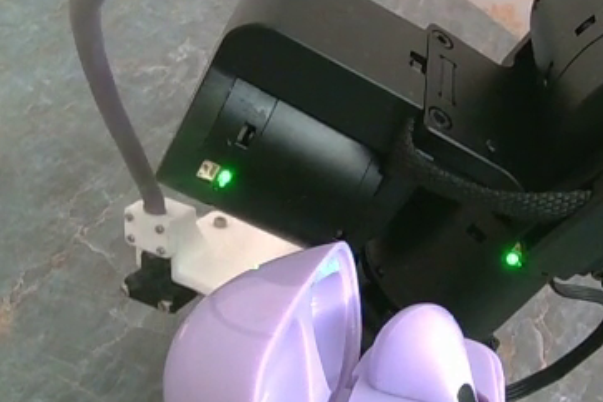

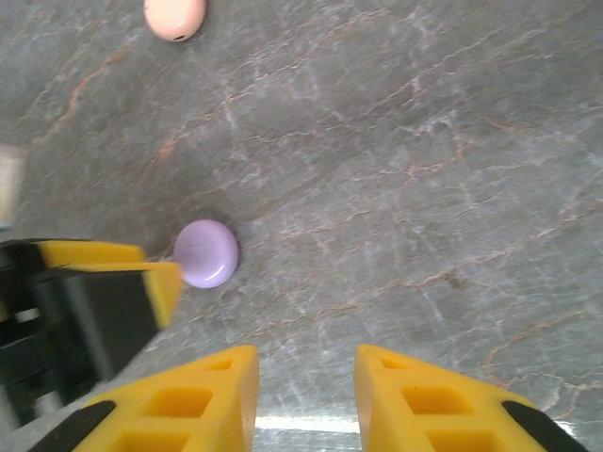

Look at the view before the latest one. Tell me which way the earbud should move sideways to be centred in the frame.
left

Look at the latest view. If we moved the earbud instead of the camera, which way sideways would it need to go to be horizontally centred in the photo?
right

